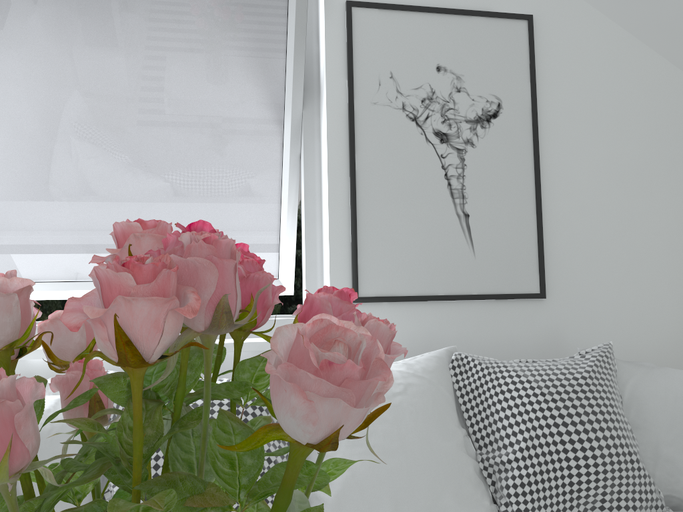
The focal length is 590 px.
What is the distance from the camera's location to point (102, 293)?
1.03 feet

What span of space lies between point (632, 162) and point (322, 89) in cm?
123

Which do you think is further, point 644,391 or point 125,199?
point 125,199

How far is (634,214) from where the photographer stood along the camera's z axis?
2272 millimetres

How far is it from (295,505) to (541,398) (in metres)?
1.34

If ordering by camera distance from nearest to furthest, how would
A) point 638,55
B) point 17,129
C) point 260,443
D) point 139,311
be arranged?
1. point 260,443
2. point 139,311
3. point 17,129
4. point 638,55

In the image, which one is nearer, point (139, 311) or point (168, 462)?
point (139, 311)

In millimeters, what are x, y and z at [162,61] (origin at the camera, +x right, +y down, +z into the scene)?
(-625, -680, 2063)

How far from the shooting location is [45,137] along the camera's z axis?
210 cm

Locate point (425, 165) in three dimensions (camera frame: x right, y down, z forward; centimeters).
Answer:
(30, -32, 211)

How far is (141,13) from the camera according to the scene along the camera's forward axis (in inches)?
78.3

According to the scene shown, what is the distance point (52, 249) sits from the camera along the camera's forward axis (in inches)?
90.0

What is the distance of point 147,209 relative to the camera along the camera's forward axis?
2.28 meters

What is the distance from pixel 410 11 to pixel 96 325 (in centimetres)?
210

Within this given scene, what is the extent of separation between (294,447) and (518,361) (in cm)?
163

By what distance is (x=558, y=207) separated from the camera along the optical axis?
221 cm

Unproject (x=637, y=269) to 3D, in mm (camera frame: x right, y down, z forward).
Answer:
(1128, 52, 2256)

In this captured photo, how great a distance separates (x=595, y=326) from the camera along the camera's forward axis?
2.20 m

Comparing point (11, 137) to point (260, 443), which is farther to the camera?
point (11, 137)

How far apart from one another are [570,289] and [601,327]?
0.61 ft

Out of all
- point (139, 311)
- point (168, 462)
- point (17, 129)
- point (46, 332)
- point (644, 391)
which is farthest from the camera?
point (17, 129)

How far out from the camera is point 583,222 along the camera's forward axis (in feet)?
7.31

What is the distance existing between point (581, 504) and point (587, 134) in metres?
1.38
